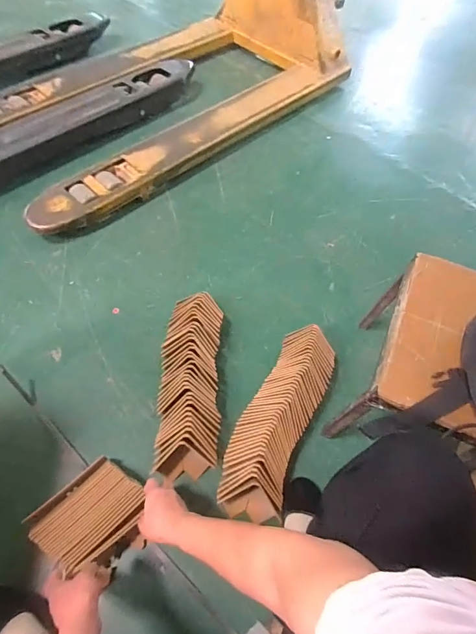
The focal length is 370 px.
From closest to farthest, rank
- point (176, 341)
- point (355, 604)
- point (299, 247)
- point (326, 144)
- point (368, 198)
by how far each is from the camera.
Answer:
point (355, 604)
point (176, 341)
point (299, 247)
point (368, 198)
point (326, 144)

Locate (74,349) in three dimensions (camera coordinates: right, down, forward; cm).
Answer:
(-38.9, 7.6, 87.2)

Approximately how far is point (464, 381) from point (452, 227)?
31.77 inches

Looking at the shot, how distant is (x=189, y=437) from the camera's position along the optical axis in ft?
2.259

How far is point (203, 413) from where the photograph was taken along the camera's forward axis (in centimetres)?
72.6

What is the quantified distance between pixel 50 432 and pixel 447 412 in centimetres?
73.1

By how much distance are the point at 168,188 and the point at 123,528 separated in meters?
0.931

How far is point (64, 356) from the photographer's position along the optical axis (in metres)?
0.858

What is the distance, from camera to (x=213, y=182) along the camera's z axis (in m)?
1.190

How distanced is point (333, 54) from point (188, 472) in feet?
5.221

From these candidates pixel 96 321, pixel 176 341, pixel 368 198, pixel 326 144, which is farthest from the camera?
pixel 326 144

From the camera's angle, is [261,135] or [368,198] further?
[261,135]

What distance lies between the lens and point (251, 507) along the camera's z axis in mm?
689

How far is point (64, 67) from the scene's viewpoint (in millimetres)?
1392

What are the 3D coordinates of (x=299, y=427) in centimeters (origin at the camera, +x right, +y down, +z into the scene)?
(12.2, 21.8, 72.4)

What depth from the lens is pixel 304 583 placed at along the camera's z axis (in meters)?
0.333

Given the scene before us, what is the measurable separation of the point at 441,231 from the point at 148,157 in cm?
93.7

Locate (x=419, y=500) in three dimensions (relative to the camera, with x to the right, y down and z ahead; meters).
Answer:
(0.178, 0.180, 0.360)

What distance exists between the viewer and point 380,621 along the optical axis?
0.229 metres

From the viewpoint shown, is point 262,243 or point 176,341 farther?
point 262,243

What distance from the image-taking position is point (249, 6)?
5.023ft

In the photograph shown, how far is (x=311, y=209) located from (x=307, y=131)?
41.9cm

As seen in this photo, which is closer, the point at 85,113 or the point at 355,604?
the point at 355,604
